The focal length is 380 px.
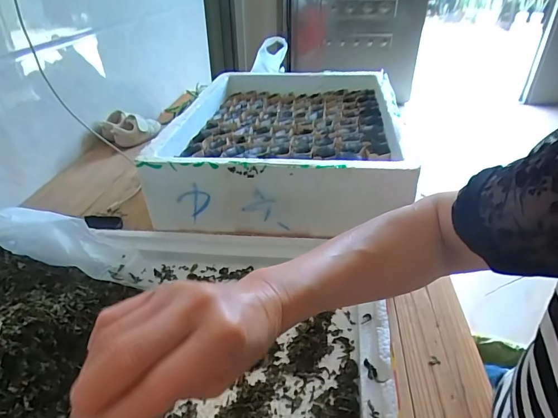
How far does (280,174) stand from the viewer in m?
0.470

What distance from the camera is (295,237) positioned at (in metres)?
0.523

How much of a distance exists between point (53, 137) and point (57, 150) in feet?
0.093

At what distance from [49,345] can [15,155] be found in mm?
486

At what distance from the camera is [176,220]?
527 millimetres

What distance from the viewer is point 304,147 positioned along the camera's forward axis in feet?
1.993

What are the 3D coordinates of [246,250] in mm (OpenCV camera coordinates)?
(-45, 57, 517)

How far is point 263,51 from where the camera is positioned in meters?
1.309

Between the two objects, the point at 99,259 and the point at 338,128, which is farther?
the point at 338,128

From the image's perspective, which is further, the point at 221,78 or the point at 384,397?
the point at 221,78

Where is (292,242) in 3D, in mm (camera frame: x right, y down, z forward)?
(19, 45, 509)

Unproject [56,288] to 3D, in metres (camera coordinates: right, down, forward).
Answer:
(-0.243, 0.086, 0.408)

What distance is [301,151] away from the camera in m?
0.587

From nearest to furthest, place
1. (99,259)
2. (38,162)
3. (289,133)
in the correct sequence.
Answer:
(99,259) < (289,133) < (38,162)

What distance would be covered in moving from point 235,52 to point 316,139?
5.820 feet

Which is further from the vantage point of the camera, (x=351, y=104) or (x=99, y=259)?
(x=351, y=104)

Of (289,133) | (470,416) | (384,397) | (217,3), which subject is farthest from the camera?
(217,3)

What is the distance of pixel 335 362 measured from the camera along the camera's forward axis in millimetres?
392

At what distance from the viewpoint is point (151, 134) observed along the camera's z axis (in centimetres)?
91.5

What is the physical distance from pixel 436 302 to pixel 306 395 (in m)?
0.219

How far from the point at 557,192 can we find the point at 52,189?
0.805 m

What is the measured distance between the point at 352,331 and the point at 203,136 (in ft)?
1.305

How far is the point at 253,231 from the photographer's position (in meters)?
0.525
